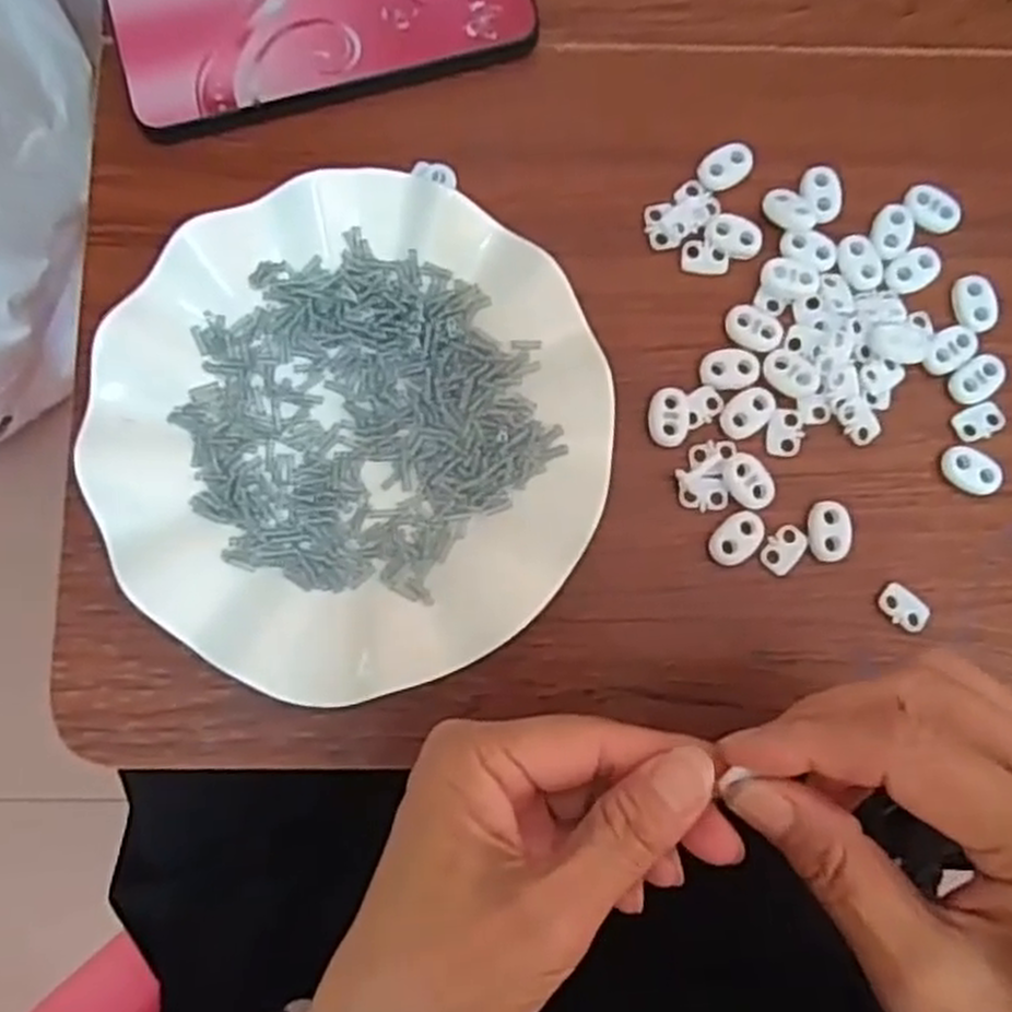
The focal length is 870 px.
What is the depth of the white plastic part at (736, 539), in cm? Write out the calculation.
Edges: (758, 515), (715, 563)
Real size ≈ 2.4 cm
Size in pixels = √((758 − 715)² + (563 − 515)²) = 64 px
Distance from the camera = focal length × real size / size in pixels = 870 × 2.4 / 64 = 32.6 cm
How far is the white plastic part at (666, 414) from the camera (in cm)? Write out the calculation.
Edges: (669, 387), (669, 448)
Real size ≈ 2.3 cm
Size in pixels = 448 − 387 = 61 px
Distance from the camera = focal length × real size / size in pixels = 870 × 2.3 / 61 = 32.8 cm
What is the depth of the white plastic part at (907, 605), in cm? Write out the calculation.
Edges: (880, 591), (926, 625)
Real size ≈ 2.2 cm
Size in pixels = √((926 − 880)² + (625 − 591)²) = 57 px
Distance from the camera = focal length × real size / size in pixels = 870 × 2.2 / 57 = 33.6 cm
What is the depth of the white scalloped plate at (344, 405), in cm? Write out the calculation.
Edges: (75, 438), (614, 438)
Real size ≈ 19.9 cm
Size in pixels = 614 − 75 = 539 px
Distance from the camera = focal length × real size / size in pixels = 870 × 19.9 / 539 = 32.1 cm
